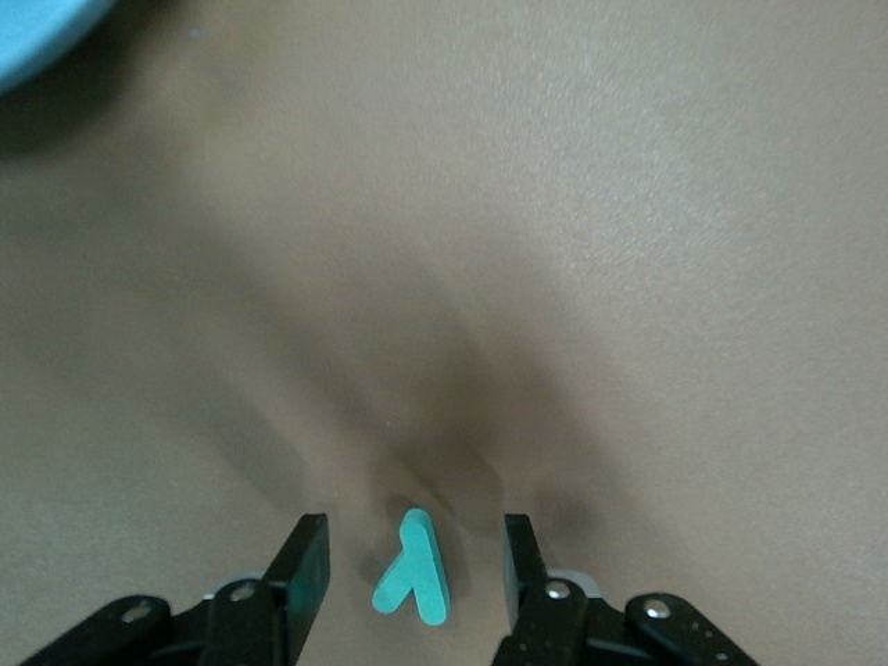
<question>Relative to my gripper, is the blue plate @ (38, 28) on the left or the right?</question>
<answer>Left</answer>
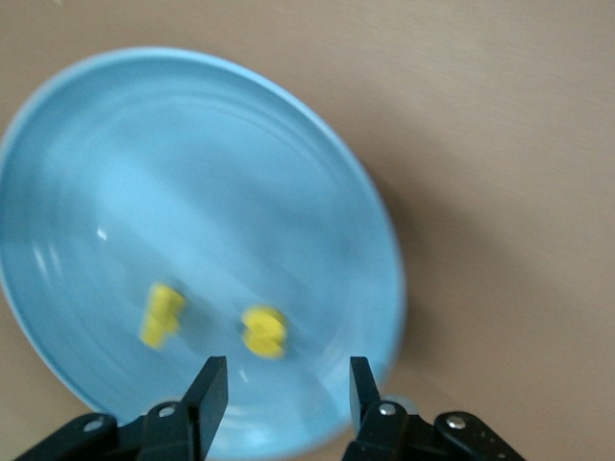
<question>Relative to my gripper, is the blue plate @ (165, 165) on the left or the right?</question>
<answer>Left</answer>
